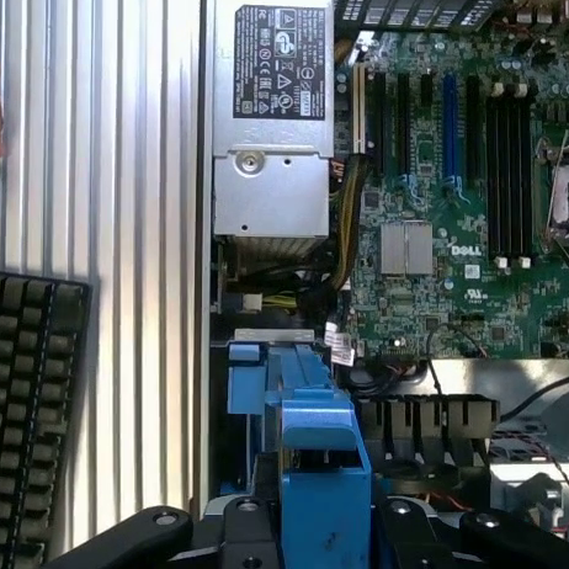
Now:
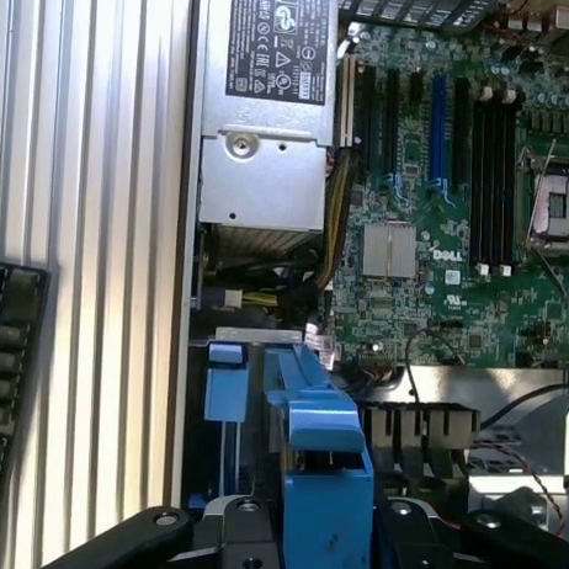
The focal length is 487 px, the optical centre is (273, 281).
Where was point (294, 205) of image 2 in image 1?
[301, 213]
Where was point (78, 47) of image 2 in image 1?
[107, 77]
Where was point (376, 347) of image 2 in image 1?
[398, 343]
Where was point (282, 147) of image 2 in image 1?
[287, 161]
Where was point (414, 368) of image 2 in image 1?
[437, 362]
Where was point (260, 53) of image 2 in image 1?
[263, 77]
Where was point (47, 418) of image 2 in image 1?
[95, 416]
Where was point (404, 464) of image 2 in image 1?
[425, 454]
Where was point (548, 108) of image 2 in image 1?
[564, 99]
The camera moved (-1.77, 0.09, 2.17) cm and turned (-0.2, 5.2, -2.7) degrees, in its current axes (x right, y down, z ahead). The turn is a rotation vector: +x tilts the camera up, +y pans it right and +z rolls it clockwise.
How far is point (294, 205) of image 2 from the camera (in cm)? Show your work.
Match in image 1: (301, 213)
Lens distortion: small
With the camera's turn undone = (301, 213) rotated by (0.2, -5.2, 2.7) degrees = (260, 212)
Parallax in x = 260 − 294 = -34 px
Pixels from centre = 260 − 273 = -13 px
Depth = (focal length × move right − pixels from centre × move ahead) ÷ parallax = (487 × (-1.77) − (-13) × 2.17) ÷ (-34) = (-861.99 − (-28.21)) ÷ (-34) = -833.78 ÷ (-34) = 24.5 cm
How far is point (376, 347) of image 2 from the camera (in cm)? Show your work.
Match in image 1: (398, 343)
Lens distortion: small
With the camera's turn undone = (398, 343) rotated by (0.2, -5.2, 2.7) degrees = (349, 345)
Parallax in x = 349 − 376 = -27 px
Pixels from centre = 349 − 273 = 76 px
Depth = (focal length × move right − pixels from centre × move ahead) ÷ parallax = (487 × (-1.77) − 76 × 2.17) ÷ (-27) = (-861.99 − 164.92) ÷ (-27) = -1026.91 ÷ (-27) = 38.0 cm
